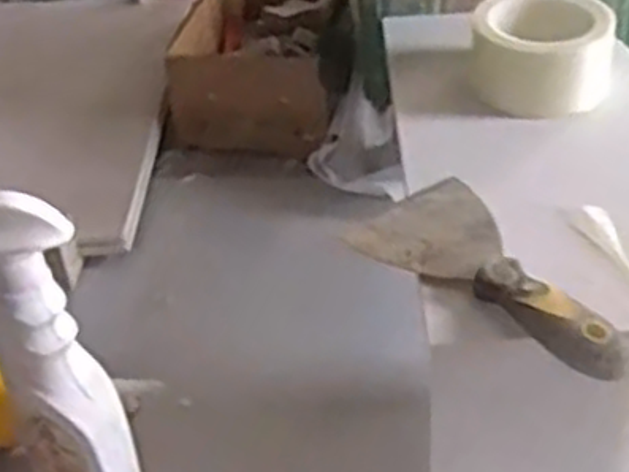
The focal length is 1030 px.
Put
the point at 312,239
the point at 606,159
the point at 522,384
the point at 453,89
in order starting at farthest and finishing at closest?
the point at 312,239 > the point at 453,89 > the point at 606,159 > the point at 522,384

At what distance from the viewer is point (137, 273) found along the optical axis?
89.6cm

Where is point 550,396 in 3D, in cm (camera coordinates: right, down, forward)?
(14.1, 9.6, 61.2)

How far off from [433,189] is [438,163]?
0.027m

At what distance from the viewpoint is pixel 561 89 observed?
74.4 cm

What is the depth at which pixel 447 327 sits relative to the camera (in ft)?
1.969

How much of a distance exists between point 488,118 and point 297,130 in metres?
0.260

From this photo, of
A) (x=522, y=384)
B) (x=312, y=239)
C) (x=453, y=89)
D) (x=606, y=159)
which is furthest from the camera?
(x=312, y=239)

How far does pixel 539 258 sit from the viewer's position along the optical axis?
64.1 centimetres

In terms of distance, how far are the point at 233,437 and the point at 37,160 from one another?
391mm

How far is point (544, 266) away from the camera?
0.635 meters

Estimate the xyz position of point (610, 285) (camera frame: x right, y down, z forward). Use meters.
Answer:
(0.179, 0.030, 0.616)

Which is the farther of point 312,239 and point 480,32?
point 312,239

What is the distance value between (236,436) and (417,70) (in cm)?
32.6

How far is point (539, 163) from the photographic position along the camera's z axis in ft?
2.343

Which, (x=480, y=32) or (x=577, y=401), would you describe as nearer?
(x=577, y=401)

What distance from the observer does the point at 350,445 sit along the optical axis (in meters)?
0.721

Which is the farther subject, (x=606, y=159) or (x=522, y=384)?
(x=606, y=159)

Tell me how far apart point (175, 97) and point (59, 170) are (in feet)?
0.418

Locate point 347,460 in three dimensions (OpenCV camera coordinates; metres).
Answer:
(0.023, 0.155, 0.715)

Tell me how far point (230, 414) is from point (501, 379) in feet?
0.734

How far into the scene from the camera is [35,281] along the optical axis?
1.914 ft

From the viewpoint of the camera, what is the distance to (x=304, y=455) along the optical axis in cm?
72.1
